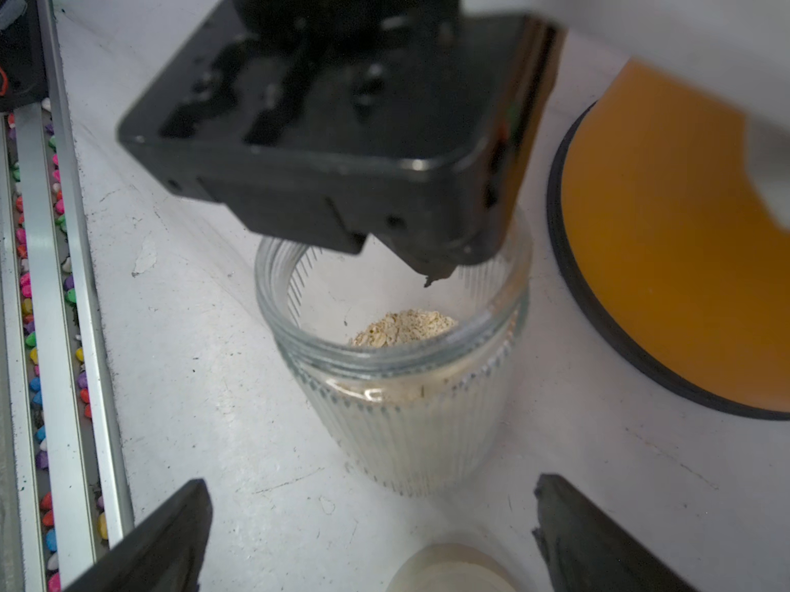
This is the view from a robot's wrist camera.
(1) Side offset from my fingertips to the beige lid? Report lengths in mm. Format: JSON Positive means right.
Solution: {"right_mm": 40}
(2) Give the depth of the beige lid relative to the camera. Report lengths in mm. Format: JSON
Solution: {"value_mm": 174}
(3) Report the beige lid's offset above or below the gripper's aim line in the tool frame. Report lengths in mm. Format: JSON Use signs: + is up.
Solution: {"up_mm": -109}
